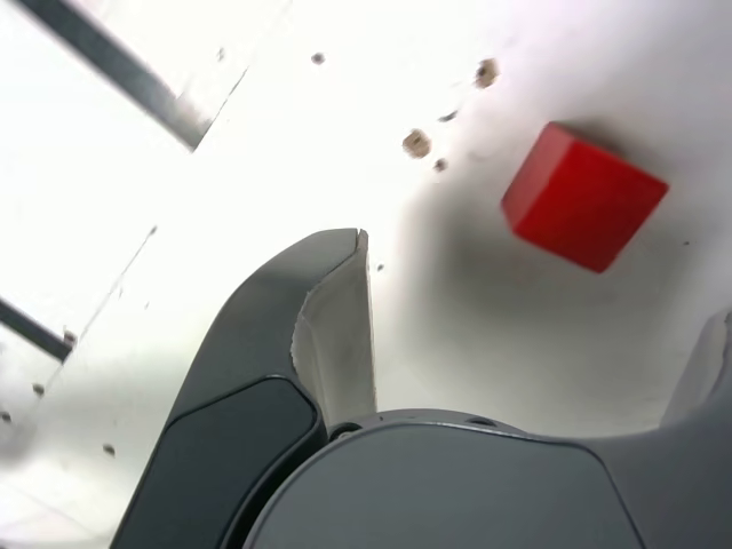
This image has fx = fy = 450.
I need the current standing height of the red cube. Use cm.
around 4.1 cm
